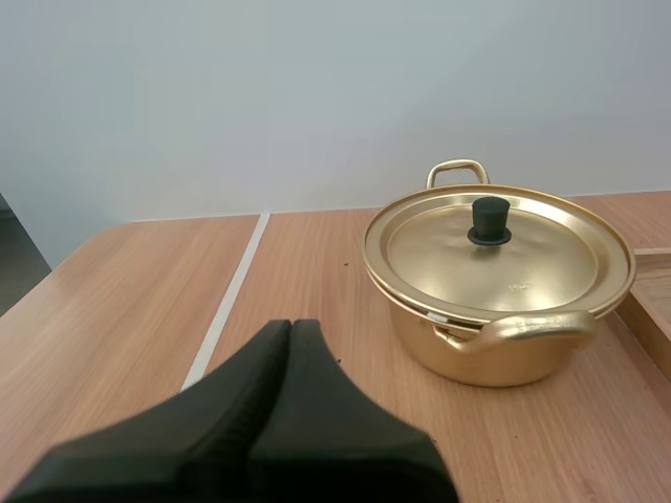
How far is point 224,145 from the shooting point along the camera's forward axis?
1.524 feet

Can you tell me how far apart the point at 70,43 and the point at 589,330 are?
0.52 m

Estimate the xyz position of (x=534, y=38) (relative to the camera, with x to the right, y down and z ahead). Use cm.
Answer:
(18.3, -20.3, 38.6)

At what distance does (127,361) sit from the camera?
0.32 meters

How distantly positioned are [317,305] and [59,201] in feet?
1.30

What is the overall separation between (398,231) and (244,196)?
0.26 metres

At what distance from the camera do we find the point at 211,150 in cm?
46.9

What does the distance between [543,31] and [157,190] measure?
17.95 inches

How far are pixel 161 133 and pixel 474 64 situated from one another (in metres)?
0.34

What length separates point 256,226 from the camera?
1.612ft

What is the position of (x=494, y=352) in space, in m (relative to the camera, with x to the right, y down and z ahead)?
(0.086, 0.058, 0.232)

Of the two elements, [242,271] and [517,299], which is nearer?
[517,299]

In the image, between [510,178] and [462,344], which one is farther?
[510,178]

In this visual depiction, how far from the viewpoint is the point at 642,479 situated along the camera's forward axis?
209 mm

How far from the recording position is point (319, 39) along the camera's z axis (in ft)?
1.30

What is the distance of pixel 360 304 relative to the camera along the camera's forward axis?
352 millimetres

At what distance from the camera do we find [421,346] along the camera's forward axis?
0.869ft

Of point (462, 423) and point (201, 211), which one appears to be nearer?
point (462, 423)

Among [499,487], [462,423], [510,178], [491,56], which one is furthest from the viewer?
[510,178]

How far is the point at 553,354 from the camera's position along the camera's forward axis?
0.781 feet

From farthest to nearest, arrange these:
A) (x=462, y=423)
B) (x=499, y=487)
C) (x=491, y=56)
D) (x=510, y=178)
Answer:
1. (x=510, y=178)
2. (x=491, y=56)
3. (x=462, y=423)
4. (x=499, y=487)

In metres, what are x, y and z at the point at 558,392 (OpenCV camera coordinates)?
(0.136, 0.090, 0.256)

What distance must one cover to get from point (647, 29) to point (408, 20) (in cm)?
22.1
